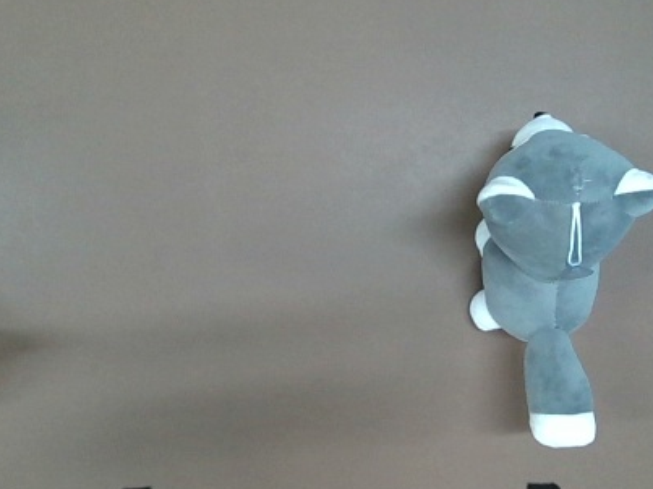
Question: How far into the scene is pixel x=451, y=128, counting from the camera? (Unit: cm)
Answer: 59.3

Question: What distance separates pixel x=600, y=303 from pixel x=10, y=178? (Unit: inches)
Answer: 22.9

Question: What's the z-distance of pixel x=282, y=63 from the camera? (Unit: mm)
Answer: 604

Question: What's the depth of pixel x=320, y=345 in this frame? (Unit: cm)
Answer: 61.3

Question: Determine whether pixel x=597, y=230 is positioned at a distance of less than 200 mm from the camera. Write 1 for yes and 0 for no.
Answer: 0

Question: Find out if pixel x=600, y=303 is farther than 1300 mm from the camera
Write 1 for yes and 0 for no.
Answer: 0

